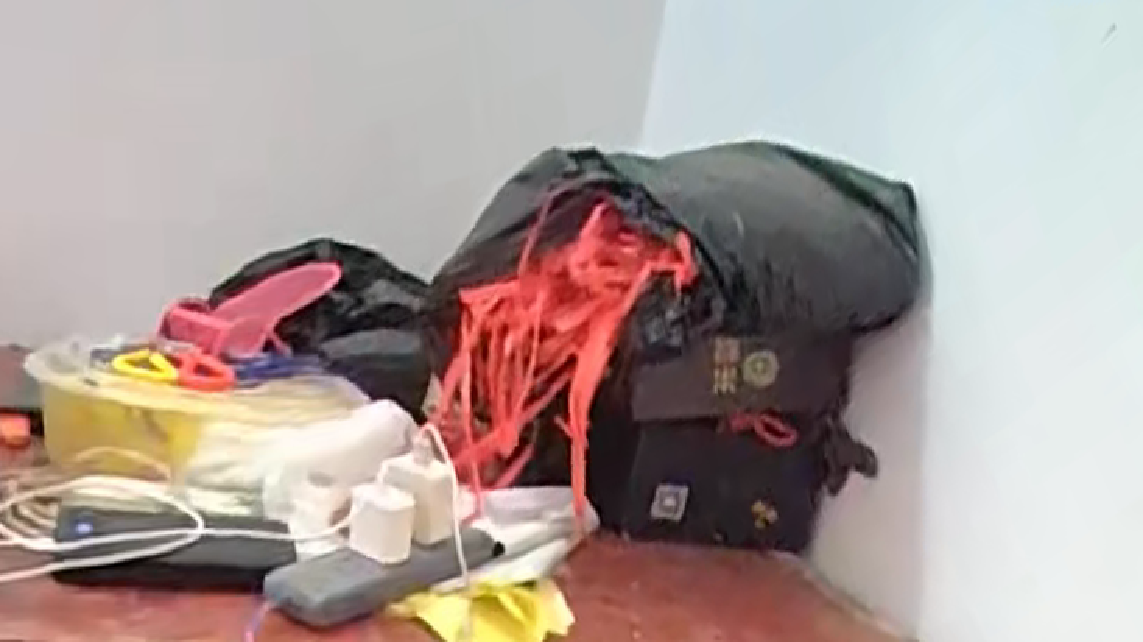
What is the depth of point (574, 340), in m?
1.05
